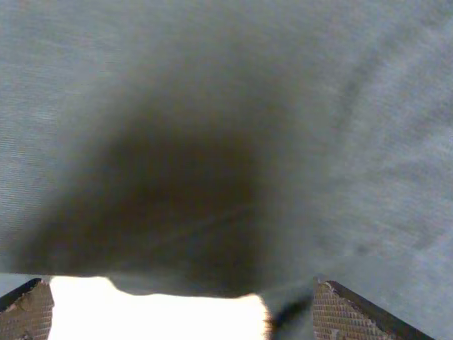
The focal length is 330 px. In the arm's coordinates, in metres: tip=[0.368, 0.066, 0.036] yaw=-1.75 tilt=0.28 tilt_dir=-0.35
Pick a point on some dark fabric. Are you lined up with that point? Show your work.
Dark fabric: pixel (201, 148)
Going straight down, the gripper lands at: (177, 246)
Error right in the picture ≈ 0.010 m
Error up in the picture ≈ 0.041 m
Picture right, in the arm's axes = (cos(yaw), sin(yaw)) = (cos(-1.75), sin(-1.75)) = (-0.178, -0.984)
Picture up, in the arm's axes = (-sin(yaw), cos(yaw)) = (0.984, -0.178)
Move = error right × picture right + error up × picture up = 0.010 × (-0.178, -0.984) + 0.041 × (0.984, -0.178) = (0.039, -0.017) m
New position = tip + move = (0.368, 0.066) + (0.039, -0.017) = (0.407, 0.049) m
Distance to move = √(0.039² + (-0.017)²) = 0.043 m
Lined up (within 0.02 m)? 0.043 ≥ 0.02, so no
